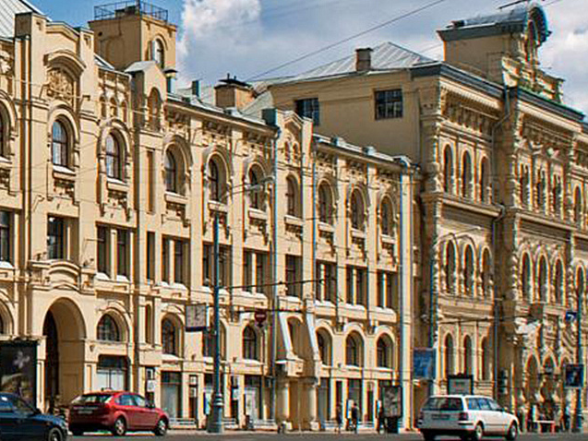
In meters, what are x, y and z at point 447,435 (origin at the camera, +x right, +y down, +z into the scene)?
(4.74, 6.67, 46.95)

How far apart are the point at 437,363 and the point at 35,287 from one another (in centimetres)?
2817

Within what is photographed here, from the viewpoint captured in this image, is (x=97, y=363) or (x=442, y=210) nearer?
(x=97, y=363)

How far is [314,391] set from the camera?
67.0m

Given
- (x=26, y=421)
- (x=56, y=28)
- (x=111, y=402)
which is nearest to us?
(x=26, y=421)

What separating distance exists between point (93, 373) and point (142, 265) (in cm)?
513

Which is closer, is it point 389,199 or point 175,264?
point 175,264

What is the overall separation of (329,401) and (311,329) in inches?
151

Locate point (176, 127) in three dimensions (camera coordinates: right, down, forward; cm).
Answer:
(-464, -367, 6037)

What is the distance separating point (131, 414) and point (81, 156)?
40.7 ft

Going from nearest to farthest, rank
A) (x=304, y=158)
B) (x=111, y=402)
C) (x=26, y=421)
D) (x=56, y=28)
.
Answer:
(x=26, y=421) < (x=111, y=402) < (x=56, y=28) < (x=304, y=158)

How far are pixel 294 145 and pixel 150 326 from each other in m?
13.1

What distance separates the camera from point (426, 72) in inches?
2978

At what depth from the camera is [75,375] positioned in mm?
54725

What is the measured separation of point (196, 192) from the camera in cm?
6111

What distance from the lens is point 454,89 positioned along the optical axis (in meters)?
76.7

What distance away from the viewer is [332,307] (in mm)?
69623

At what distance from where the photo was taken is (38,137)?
53.2 metres

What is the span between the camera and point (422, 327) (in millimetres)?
75984

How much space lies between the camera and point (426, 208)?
7618 centimetres

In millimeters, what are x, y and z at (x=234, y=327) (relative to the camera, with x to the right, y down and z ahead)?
(-2464, 4378, 62516)

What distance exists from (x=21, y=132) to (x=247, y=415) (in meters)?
16.5
